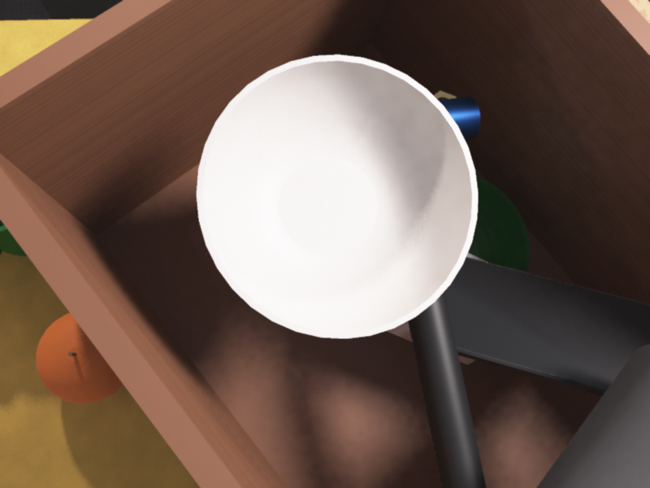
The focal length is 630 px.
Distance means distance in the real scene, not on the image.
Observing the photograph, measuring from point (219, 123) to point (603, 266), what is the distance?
30.6cm

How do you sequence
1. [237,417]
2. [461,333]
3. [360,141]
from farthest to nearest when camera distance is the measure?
[237,417], [461,333], [360,141]

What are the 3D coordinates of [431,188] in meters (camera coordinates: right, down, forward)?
(0.060, -0.032, 0.356)

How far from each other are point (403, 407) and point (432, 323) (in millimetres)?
140

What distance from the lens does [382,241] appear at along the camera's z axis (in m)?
0.366

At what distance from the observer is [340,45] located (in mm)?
490

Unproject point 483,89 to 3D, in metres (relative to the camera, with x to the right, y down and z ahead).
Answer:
(0.112, -0.109, 0.444)

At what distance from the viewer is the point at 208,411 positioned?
0.335m

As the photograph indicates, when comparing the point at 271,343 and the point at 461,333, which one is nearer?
the point at 461,333

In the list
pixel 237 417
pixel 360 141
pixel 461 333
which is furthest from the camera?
pixel 237 417

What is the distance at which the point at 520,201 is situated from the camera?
0.499m

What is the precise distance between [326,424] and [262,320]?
9.2 centimetres

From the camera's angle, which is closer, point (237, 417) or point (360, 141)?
point (360, 141)

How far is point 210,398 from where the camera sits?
0.394 metres

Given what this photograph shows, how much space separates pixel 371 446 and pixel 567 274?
21.0 cm

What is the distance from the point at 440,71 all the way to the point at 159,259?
0.841 feet

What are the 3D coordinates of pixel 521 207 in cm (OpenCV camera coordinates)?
(15.7, -2.9, 50.5)

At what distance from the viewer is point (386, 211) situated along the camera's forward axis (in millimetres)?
368

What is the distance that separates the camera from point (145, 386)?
25.4 centimetres

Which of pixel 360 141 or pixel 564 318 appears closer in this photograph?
pixel 360 141

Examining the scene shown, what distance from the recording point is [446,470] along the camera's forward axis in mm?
356

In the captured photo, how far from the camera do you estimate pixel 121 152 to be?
38.7cm

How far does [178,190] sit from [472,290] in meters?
0.237
